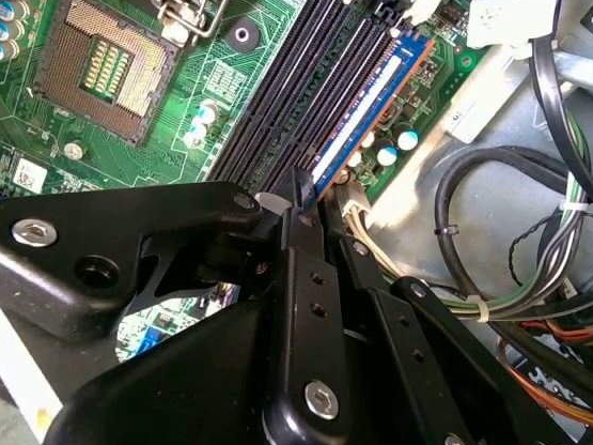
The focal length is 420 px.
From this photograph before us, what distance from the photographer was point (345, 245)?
0.394 ft

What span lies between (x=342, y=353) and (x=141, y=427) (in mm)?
35

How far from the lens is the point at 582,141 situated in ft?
0.48

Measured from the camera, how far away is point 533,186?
0.639 feet

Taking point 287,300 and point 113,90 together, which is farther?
point 113,90

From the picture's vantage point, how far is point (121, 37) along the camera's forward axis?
0.15 m

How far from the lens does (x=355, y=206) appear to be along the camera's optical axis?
0.16 m

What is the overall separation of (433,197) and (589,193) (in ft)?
0.22

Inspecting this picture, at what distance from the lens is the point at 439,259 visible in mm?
213

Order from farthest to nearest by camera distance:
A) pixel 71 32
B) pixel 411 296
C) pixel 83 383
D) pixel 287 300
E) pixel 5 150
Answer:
pixel 5 150 > pixel 71 32 > pixel 411 296 > pixel 287 300 > pixel 83 383

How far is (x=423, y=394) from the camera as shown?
7.5 centimetres

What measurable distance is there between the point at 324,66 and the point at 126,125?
0.08 metres

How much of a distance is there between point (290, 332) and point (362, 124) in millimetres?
95

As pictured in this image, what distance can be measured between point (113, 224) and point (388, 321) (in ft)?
0.19

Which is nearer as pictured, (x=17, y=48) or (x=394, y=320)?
(x=394, y=320)

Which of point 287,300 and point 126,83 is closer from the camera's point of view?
point 287,300

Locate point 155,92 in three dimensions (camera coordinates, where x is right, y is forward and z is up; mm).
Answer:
(-53, 157, 49)

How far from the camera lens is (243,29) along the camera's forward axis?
0.484 feet

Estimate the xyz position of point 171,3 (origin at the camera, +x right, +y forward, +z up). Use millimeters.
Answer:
(-42, 140, 74)

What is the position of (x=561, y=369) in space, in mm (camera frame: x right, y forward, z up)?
(102, 165, -57)

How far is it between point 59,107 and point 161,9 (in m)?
0.06

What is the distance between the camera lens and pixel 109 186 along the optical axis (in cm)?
18.1

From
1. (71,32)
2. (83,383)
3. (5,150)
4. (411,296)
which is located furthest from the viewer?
(5,150)
